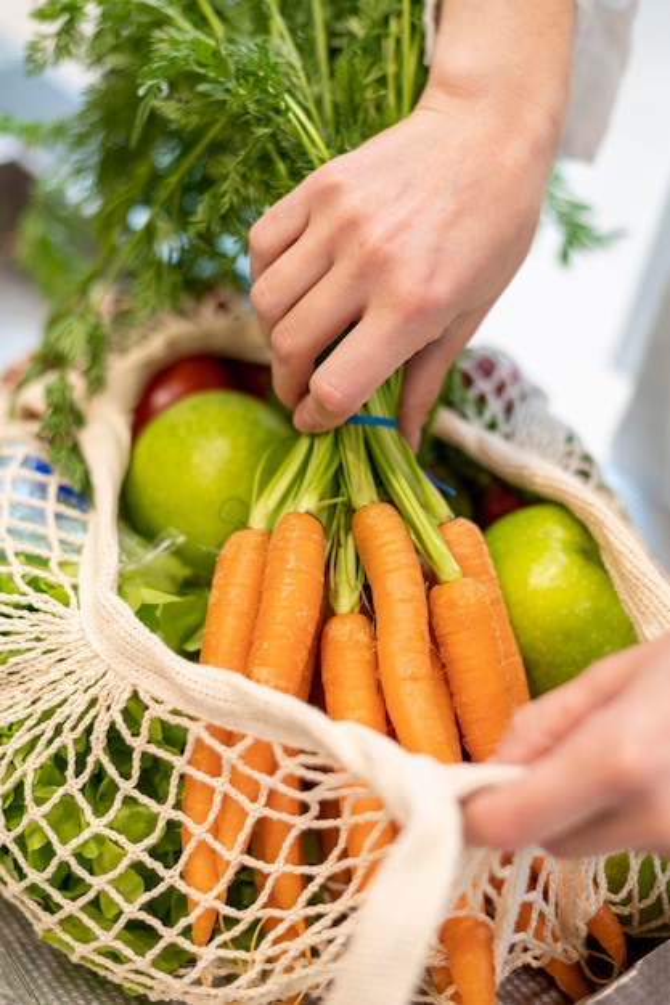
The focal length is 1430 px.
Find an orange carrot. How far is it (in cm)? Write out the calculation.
Location: (420, 705)
Endpoints: (376, 503), (482, 1004)
Apparent size = sqrt((482 - 376)^2 + (1004 - 503)^2) = 512 px
Actual size ≈ 17.0 cm
Depth = focal length * actual size / apparent size = 1430 * 17.0 / 512 = 47.5 cm
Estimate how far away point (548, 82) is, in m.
0.514
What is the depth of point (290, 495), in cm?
52.8
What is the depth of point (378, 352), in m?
0.479
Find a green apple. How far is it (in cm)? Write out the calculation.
Location: (556, 593)
Endpoints: (526, 506), (582, 668)
Apparent size = sqrt((582 - 526)^2 + (668 - 506)^2) = 171 px
Actual size ≈ 6.4 cm
Depth = focal length * actual size / apparent size = 1430 * 6.4 / 171 = 53.5 cm
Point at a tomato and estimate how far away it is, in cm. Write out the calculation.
Location: (180, 384)
Endpoints: (135, 410), (227, 362)
Apparent size = sqrt((227 - 135)^2 + (410 - 362)^2) = 104 px
Actual size ≈ 4.6 cm
Depth = focal length * actual size / apparent size = 1430 * 4.6 / 104 = 63.2 cm
